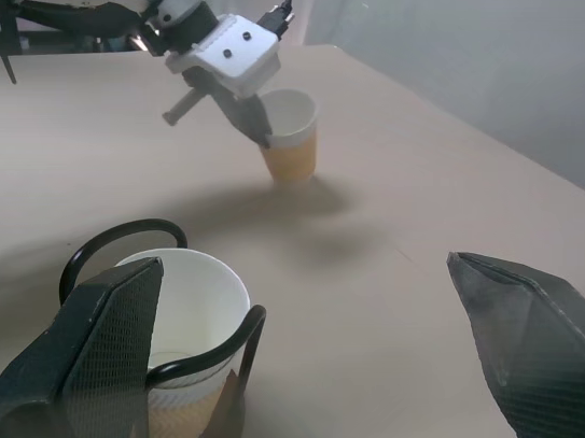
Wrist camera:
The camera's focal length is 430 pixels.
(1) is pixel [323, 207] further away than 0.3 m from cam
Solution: Yes.
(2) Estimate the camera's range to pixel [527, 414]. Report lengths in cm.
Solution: 7.5 cm.
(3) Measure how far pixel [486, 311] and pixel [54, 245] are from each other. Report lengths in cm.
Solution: 35.9 cm.
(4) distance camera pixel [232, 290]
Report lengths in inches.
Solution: 8.2 in.
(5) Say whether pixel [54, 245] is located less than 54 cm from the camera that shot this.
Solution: Yes.
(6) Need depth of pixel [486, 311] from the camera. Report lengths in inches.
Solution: 3.4 in.
